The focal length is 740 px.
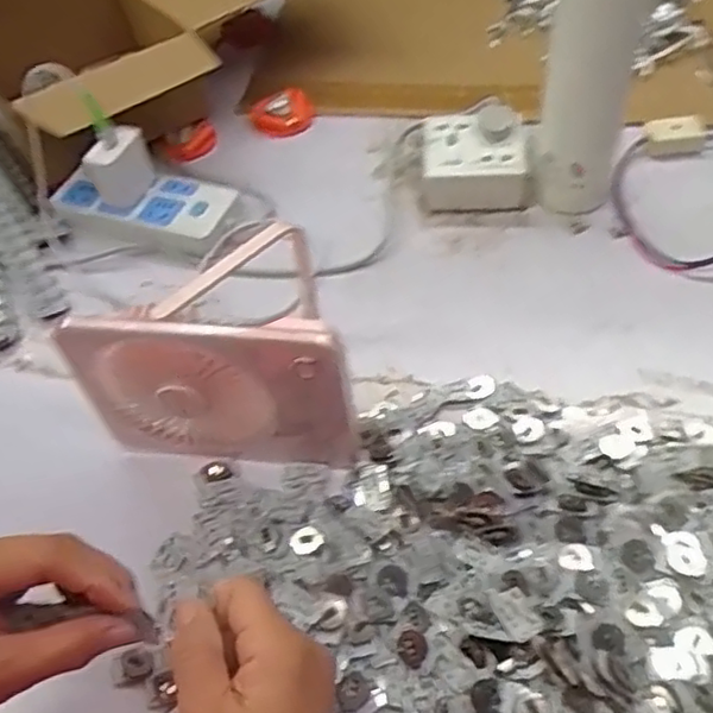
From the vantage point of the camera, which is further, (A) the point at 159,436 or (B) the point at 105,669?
(A) the point at 159,436

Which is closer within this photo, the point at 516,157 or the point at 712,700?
the point at 712,700

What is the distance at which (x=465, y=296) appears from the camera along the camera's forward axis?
60.0 centimetres

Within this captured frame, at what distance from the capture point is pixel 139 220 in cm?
66.9

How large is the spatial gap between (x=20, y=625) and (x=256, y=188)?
48.6cm

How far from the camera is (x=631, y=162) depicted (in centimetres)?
67.6

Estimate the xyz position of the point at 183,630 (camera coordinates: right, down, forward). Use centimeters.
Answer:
(-7.9, 12.4, 33.7)

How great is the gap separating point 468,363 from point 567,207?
0.179m

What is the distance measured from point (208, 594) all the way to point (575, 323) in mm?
347

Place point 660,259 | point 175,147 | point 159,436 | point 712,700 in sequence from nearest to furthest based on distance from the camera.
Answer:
point 712,700 < point 159,436 < point 660,259 < point 175,147

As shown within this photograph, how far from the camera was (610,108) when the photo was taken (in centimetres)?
56.1

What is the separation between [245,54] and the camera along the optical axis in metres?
0.842

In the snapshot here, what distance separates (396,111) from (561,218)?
23.4 cm

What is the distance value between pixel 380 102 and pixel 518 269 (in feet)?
0.916

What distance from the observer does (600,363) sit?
0.543 metres

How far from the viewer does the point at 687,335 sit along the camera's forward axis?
1.806 feet

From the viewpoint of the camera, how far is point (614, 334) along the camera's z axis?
56.0 centimetres

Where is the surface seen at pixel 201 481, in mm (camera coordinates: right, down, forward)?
(-106, 86, 510)

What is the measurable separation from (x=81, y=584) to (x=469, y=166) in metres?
0.461

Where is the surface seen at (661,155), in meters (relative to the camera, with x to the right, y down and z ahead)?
(0.278, -0.184, 0.678)

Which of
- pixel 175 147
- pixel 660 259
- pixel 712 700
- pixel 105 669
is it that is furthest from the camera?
pixel 175 147

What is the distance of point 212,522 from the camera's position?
1.598 feet
